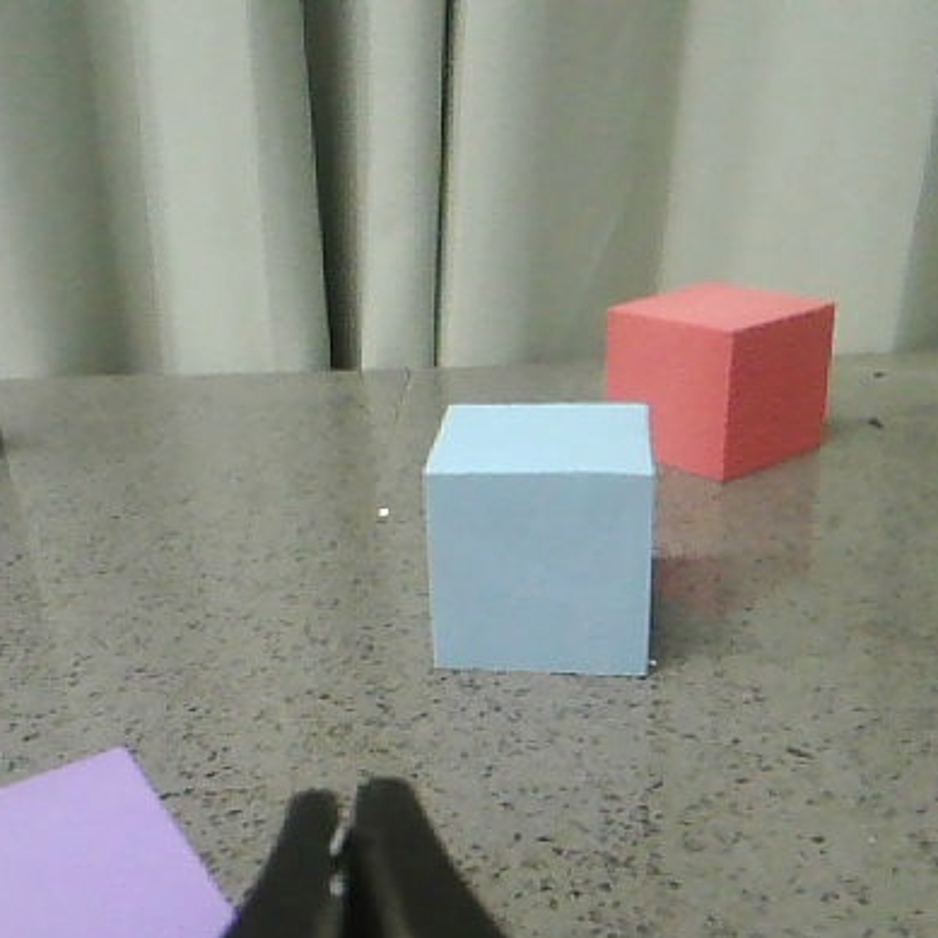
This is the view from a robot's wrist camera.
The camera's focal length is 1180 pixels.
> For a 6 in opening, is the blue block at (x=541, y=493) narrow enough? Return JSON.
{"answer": true}
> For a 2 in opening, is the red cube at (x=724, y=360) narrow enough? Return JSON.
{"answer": false}
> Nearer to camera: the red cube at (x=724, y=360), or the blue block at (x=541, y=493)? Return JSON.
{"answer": "blue block"}
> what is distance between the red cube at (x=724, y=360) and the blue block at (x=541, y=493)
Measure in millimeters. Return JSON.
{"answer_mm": 160}
